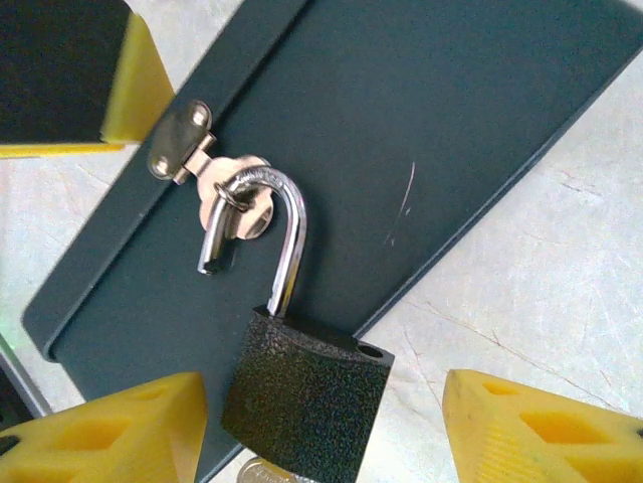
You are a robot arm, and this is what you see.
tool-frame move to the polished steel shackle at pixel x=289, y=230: 0.7 cm left; 3.7 cm up; 1.0 cm forward.
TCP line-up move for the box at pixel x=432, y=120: 2.3 cm right; 5.9 cm up.
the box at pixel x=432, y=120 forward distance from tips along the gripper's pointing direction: 1.9 cm.
